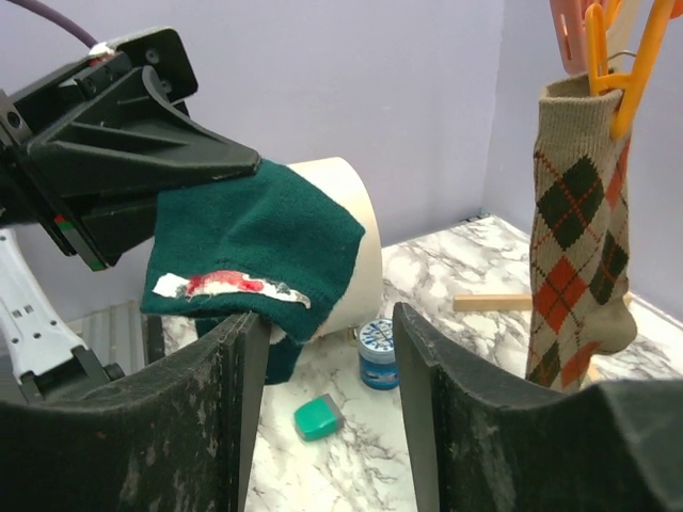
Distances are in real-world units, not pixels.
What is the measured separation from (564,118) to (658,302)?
62.0cm

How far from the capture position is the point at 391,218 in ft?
2.886

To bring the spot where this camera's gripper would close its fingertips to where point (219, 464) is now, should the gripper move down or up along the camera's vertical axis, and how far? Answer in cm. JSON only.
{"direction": "down", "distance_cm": 2.5}

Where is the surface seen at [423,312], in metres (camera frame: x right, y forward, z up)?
(0.126, 0.672, -0.085)

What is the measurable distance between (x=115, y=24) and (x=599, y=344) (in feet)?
2.101

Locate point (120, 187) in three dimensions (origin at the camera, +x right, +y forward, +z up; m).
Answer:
(-0.088, 0.162, 0.028)

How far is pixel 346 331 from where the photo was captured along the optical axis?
0.641 meters

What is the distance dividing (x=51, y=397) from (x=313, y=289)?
1.308 feet

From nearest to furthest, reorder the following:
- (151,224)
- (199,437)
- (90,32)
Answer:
(199,437)
(151,224)
(90,32)

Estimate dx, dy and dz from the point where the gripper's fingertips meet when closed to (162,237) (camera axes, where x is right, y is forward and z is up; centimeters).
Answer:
(-6.1, 0.4, 2.7)

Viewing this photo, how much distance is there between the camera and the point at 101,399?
0.068m

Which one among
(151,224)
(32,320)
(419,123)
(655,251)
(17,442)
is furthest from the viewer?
(419,123)

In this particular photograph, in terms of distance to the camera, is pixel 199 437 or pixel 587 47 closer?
pixel 199 437

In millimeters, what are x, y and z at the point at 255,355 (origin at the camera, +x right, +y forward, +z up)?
(-26, 123, -29)

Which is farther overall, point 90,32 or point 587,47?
point 90,32

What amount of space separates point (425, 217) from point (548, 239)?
2.302 ft

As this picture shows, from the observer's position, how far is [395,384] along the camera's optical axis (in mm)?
544

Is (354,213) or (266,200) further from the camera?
(354,213)

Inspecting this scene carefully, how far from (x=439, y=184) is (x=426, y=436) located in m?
0.848

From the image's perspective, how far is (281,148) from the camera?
707 mm

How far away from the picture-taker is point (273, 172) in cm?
15.6

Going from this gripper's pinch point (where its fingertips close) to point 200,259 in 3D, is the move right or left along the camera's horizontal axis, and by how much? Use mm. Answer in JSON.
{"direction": "left", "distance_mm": 44}

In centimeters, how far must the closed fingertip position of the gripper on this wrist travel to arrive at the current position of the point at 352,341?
47.9

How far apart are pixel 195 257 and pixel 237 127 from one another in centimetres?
56.7

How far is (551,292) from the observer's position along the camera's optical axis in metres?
0.240

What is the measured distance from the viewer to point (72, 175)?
6.28 inches

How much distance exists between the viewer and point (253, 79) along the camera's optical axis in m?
0.637
